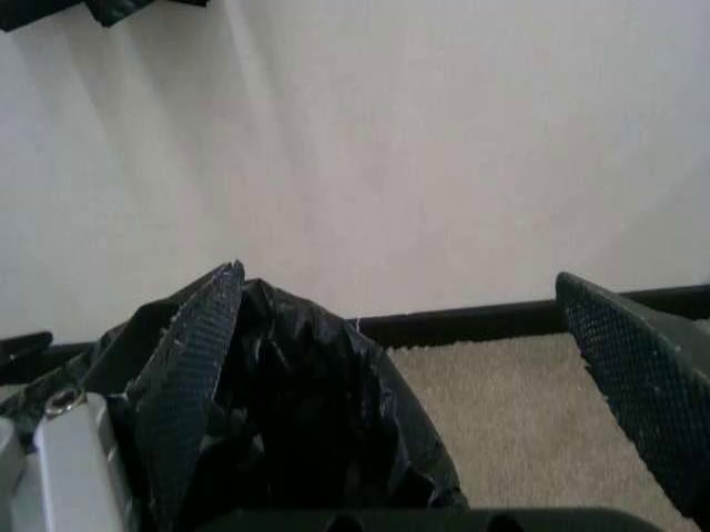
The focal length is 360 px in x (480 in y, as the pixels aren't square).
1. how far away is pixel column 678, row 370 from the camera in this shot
7.1 cm
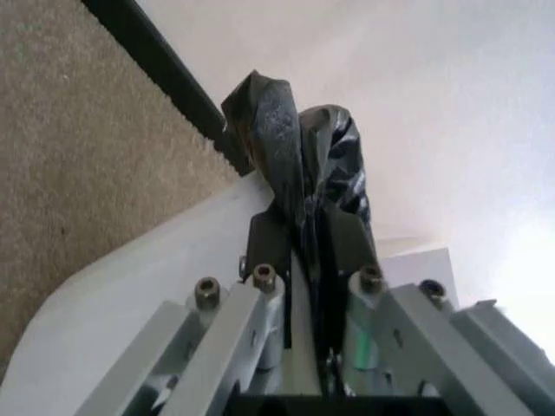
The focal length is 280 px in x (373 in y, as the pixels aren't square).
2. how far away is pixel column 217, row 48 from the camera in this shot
37.8 cm
